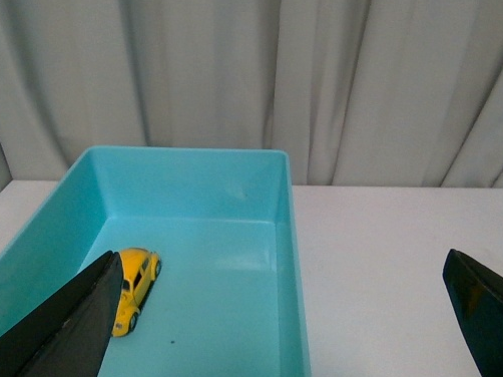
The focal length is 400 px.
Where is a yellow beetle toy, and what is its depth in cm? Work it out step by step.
Position in the image: (135, 287)
Opposite edges: (133, 328), (141, 248)
Span in pixels = sqrt((141 - 133)^2 + (328 - 248)^2) = 80 px
True span: about 7.3 cm
Depth = focal length * true span / span in pixels = 400 * 7.3 / 80 = 36.5 cm
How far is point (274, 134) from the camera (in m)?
0.516
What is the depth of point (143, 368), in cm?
34.0
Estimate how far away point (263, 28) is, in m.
0.448
